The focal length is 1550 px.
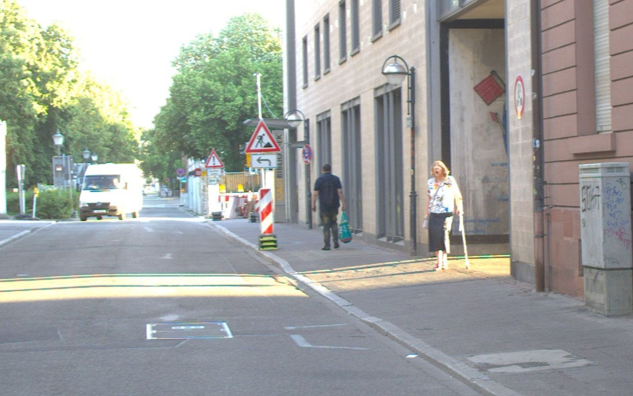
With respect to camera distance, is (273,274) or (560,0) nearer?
(560,0)

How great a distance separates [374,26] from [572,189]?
1745cm

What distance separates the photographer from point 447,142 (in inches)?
1089

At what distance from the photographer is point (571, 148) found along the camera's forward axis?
18595mm

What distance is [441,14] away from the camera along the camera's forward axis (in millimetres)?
27582

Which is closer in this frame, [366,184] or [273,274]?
[273,274]

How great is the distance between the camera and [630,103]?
53.0ft

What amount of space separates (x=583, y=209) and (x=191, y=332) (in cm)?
496

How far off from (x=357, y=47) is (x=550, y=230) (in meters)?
21.6

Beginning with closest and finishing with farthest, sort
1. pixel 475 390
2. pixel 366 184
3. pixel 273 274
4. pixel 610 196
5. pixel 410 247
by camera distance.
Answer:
pixel 475 390 → pixel 610 196 → pixel 273 274 → pixel 410 247 → pixel 366 184

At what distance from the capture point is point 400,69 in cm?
2829

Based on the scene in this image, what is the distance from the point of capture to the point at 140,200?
6828 centimetres

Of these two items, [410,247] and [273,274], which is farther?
[410,247]

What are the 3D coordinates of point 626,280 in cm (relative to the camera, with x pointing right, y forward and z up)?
(315, 1565, -83)

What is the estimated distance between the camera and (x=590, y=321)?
15484mm

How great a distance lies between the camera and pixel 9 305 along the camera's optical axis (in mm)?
20079

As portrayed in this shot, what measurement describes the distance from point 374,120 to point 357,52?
10.4 ft

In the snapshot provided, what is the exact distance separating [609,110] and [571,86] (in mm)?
879

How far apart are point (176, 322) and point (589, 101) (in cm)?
536

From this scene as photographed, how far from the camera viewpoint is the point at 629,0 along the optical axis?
16.2m

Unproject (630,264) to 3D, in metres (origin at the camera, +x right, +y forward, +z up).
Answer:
(3.18, 15.67, -0.67)

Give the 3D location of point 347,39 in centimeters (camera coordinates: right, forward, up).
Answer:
(82, 4102, 417)

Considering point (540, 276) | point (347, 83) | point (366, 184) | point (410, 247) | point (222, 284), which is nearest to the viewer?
point (540, 276)
